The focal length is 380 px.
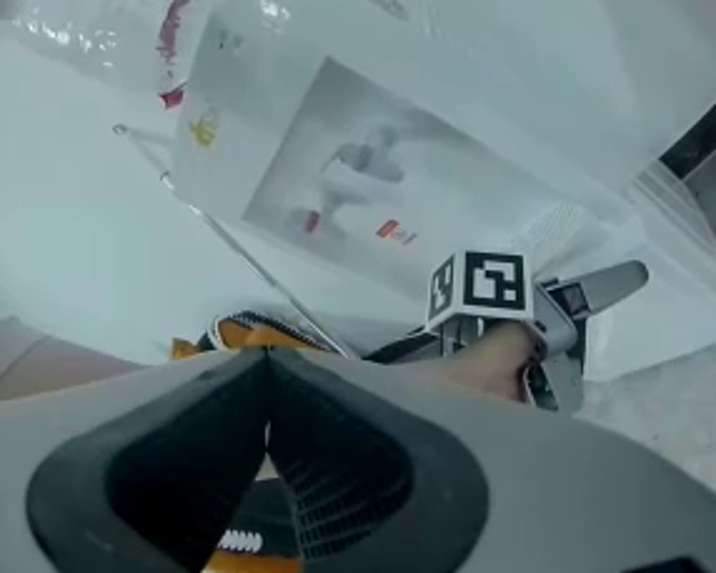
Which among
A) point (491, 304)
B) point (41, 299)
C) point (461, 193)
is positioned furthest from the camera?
point (41, 299)

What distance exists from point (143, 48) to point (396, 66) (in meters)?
0.305

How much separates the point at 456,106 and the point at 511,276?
0.150m

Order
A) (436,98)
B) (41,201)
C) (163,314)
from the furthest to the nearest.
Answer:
(163,314)
(41,201)
(436,98)

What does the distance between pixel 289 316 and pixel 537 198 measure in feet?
3.270

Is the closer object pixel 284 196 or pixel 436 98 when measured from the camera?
pixel 436 98

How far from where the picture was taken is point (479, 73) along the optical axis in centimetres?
33.7

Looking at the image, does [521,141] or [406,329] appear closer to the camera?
[521,141]

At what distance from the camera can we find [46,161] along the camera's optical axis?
0.834 meters

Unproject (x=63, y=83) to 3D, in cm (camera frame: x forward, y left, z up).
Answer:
(60.4, 66.1, 42.5)

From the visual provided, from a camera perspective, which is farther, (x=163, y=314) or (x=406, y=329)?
(x=163, y=314)

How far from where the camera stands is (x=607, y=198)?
35.2cm

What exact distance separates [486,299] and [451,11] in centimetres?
39.7

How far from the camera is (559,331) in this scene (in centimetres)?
32.7

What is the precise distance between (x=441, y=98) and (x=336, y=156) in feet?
0.337

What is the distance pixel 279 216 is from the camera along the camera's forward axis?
0.429 metres

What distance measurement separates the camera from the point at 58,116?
0.686 meters

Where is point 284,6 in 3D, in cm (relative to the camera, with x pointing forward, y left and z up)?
(22.6, 4.8, 20.5)

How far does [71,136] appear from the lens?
0.739 metres

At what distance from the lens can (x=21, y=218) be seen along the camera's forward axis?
1.140 m

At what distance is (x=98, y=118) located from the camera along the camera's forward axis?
683 mm

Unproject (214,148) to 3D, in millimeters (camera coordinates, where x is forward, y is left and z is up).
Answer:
(347, 144, 135)

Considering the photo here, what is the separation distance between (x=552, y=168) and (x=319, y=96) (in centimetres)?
22.0
